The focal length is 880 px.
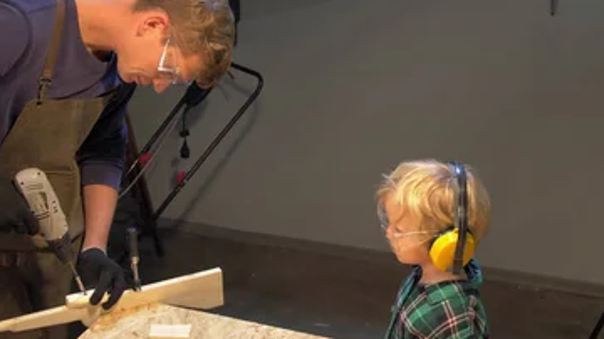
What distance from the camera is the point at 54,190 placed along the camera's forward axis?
81.5 inches

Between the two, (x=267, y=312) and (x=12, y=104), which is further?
(x=267, y=312)

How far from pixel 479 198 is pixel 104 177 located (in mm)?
957

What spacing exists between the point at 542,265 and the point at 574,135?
1.98 ft

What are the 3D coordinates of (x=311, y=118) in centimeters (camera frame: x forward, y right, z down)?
(395, 4, -23)

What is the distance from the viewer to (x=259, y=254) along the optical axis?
13.5ft

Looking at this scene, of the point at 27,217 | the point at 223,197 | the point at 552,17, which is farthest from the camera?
the point at 223,197

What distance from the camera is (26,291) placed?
2190 millimetres

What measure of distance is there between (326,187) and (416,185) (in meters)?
2.22

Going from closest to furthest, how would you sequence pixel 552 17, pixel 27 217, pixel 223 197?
pixel 27 217
pixel 552 17
pixel 223 197

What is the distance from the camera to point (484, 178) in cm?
380

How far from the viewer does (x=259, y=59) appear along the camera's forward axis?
3922 mm

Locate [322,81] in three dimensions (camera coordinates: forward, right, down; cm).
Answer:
(386, 9, -38)

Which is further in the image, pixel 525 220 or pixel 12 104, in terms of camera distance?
pixel 525 220

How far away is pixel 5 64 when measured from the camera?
5.92ft

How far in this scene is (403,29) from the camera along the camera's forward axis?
3.68 metres

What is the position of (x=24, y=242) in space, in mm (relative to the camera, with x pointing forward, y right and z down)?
(2122, -677, 178)

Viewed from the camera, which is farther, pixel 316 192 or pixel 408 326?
pixel 316 192

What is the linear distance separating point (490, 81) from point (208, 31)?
2082 millimetres

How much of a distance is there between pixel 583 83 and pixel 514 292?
3.06ft

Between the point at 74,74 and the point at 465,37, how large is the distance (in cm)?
209

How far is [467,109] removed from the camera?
3.72 m

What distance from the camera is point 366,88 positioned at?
382 centimetres
